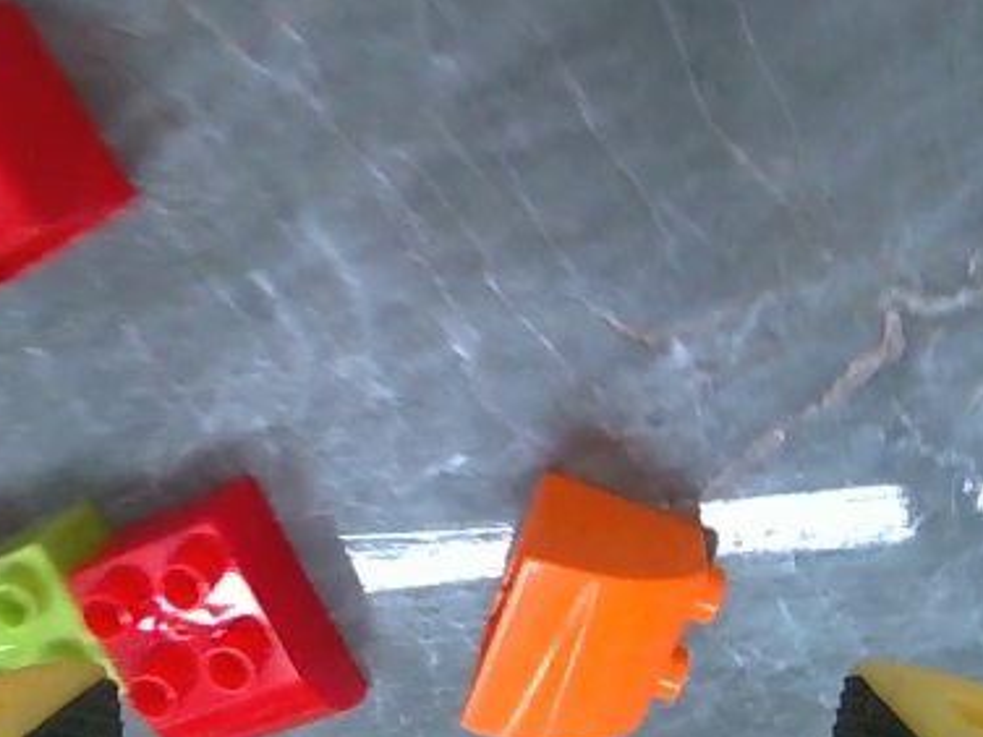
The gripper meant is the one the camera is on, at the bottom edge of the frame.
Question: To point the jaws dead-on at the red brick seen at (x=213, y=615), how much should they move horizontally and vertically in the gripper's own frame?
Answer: Left by 1.7 inches, down by 1.8 inches.

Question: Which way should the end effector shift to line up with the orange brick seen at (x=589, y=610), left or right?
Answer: Right.

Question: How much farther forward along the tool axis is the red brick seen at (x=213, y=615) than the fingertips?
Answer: Roughly 2.5 inches.

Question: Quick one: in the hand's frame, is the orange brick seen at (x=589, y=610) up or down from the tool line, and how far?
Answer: Down by 1.2 inches.

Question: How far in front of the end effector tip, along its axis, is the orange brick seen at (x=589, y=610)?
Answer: Roughly 1.8 inches.

